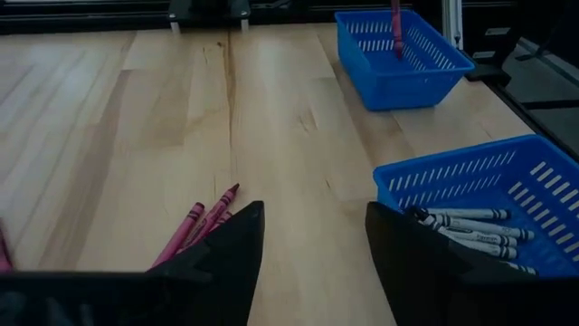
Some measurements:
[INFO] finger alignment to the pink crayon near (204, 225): 8 cm left; 7 cm down.
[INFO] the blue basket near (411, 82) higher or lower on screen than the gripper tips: Higher.
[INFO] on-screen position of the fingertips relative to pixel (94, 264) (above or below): Above.
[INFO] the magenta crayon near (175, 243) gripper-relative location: 10 cm left; 7 cm down; 9 cm forward.
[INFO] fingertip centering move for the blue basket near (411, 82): 11 cm right; 3 cm up.
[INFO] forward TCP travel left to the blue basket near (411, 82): 22 cm.
